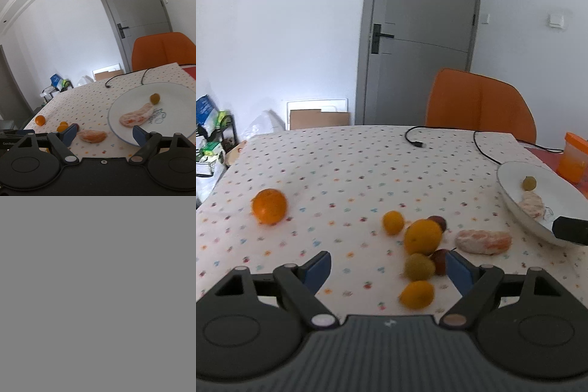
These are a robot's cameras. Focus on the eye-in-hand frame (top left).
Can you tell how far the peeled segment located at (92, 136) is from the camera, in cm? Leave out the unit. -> 22.7
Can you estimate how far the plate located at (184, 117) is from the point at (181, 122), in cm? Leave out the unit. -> 1.5
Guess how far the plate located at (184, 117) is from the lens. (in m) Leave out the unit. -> 0.177
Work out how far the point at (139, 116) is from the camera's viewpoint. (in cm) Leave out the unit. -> 21.4
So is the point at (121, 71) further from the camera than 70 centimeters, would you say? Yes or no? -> Yes.
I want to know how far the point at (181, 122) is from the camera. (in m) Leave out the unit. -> 0.173
